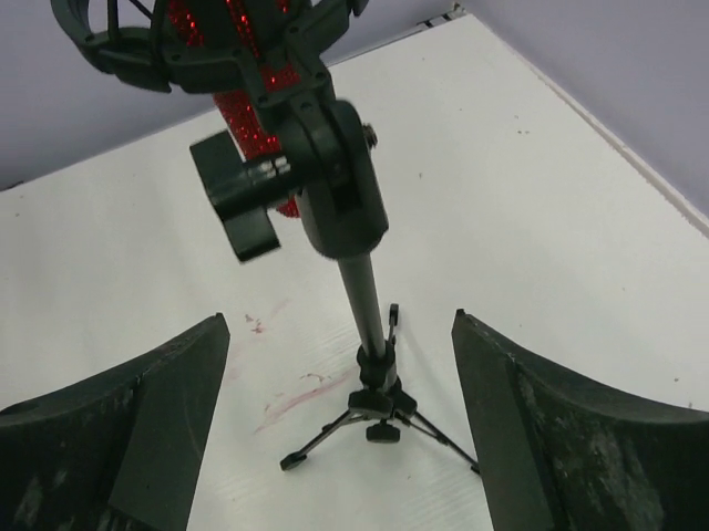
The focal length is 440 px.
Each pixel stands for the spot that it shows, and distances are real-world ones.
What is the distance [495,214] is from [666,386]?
0.209 metres

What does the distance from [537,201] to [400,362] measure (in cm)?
22.1

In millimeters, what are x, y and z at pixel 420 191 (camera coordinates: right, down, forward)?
(67, -81, 465)

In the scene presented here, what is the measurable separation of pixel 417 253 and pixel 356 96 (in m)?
0.240

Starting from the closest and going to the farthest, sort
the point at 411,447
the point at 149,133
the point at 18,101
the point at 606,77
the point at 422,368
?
the point at 411,447 → the point at 422,368 → the point at 606,77 → the point at 18,101 → the point at 149,133

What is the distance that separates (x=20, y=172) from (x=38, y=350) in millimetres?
282

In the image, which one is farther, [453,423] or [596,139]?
[596,139]

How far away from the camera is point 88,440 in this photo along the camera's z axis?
72mm

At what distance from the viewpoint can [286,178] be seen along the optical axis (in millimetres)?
88

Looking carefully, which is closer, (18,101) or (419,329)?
(419,329)

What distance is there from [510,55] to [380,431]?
50.3 centimetres

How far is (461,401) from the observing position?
0.360 metres

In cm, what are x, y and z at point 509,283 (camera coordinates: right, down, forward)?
(14.1, 1.5, 40.5)

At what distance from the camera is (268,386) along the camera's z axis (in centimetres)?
38.1

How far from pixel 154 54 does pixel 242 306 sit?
0.333 metres

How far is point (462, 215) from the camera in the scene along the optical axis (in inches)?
17.56

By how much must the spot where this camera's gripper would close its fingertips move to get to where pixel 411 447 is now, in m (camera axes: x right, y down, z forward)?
(0.049, 0.124, 0.198)

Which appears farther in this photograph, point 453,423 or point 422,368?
point 422,368

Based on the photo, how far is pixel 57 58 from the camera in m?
0.484

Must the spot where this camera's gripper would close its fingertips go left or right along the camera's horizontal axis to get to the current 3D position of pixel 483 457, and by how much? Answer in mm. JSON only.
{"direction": "right", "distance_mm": 40}

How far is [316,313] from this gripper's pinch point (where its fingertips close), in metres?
0.264

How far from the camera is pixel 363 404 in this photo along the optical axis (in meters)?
0.219

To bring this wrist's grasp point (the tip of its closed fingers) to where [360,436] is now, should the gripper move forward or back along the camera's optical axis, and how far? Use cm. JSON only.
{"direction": "forward", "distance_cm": 20.5}

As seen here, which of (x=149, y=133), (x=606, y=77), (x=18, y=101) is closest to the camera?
(x=606, y=77)

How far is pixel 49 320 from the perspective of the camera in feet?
1.427

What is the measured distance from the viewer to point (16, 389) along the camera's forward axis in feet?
1.323

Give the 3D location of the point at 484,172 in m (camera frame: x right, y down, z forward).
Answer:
(0.138, -0.104, 0.470)
